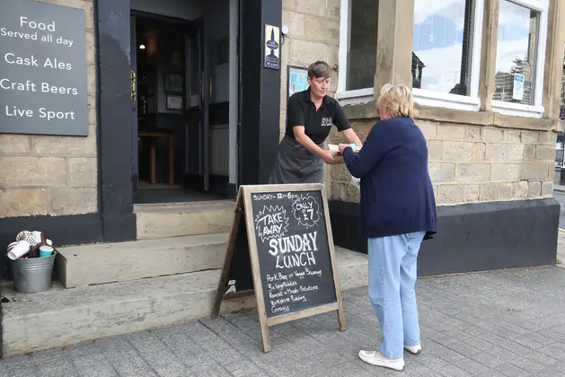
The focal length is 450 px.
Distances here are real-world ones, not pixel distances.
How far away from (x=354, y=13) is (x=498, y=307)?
3.59 metres

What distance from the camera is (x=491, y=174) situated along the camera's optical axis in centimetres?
554

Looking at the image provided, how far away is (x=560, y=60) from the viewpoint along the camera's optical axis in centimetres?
620

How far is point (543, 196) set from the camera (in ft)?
20.3

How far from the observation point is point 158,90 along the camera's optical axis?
8.10 meters

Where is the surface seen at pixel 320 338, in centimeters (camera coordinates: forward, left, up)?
(324, -27, -109)

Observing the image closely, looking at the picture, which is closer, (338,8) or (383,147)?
(383,147)

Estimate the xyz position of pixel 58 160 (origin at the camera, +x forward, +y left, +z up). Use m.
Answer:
(3.72, 1.85, 0.23)

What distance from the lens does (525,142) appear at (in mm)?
5876

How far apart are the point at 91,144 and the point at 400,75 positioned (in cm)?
306

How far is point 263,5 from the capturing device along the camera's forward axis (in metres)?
4.63

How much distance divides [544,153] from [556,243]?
1.25 m

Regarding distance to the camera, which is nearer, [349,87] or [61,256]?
[61,256]

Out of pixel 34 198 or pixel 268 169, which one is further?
pixel 268 169

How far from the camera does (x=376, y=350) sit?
2.99 m

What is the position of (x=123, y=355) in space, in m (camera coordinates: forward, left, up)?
(2.88, 1.02, -1.07)

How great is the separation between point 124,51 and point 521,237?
17.0 ft

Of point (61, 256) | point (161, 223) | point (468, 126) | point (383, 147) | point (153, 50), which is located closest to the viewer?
point (383, 147)

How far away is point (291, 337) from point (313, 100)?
1846 millimetres

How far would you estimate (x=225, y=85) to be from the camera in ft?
20.3

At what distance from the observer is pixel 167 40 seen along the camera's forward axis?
8293 millimetres

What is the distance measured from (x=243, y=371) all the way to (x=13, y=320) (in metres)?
1.47

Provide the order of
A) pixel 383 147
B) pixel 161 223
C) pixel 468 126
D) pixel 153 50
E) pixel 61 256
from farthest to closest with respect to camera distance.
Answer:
pixel 153 50 → pixel 468 126 → pixel 161 223 → pixel 61 256 → pixel 383 147
